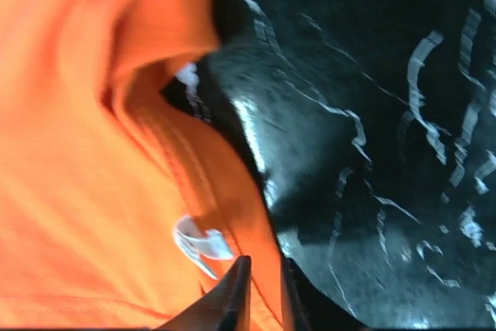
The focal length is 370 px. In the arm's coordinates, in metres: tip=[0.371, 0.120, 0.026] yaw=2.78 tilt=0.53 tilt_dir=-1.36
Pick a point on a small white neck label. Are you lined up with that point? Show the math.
Small white neck label: at (211, 245)
Going straight down, the gripper lands at: (272, 251)
Offset right in the picture ≈ -0.019 m
Offset up in the picture ≈ 0.010 m
Picture right, in the arm's axes = (cos(yaw), sin(yaw)) = (cos(2.78), sin(2.78)) = (-0.935, 0.354)
Picture up, in the arm's axes = (-sin(yaw), cos(yaw)) = (-0.354, -0.935)
Move = offset right × picture right + offset up × picture up = -0.019 × (-0.935, 0.354) + 0.010 × (-0.354, -0.935) = (0.014, -0.016) m
Target = tip + move = (0.371, 0.120) + (0.014, -0.016) = (0.385, 0.104) m
Length of the move = √(0.014² + (-0.016)²) = 0.021 m
Lined up (within 0.02 m)? 0.021 ≥ 0.02, so no
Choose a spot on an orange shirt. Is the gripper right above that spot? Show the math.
Orange shirt: at (85, 168)
Going straight down, the gripper lands at: (272, 251)
Offset right in the picture ≈ -0.086 m
Offset up in the picture ≈ 0.030 m
Picture right, in the arm's axes = (cos(yaw), sin(yaw)) = (cos(2.78), sin(2.78)) = (-0.935, 0.354)
Picture up, in the arm's axes = (-sin(yaw), cos(yaw)) = (-0.354, -0.935)
Move = offset right × picture right + offset up × picture up = -0.086 × (-0.935, 0.354) + 0.030 × (-0.354, -0.935) = (0.070, -0.058) m
Target = tip + move = (0.371, 0.120) + (0.070, -0.058) = (0.441, 0.062) m
Length of the move = √(0.070² + (-0.058)²) = 0.091 m
Lined up (within 0.02 m)? 0.091 ≥ 0.02, so no
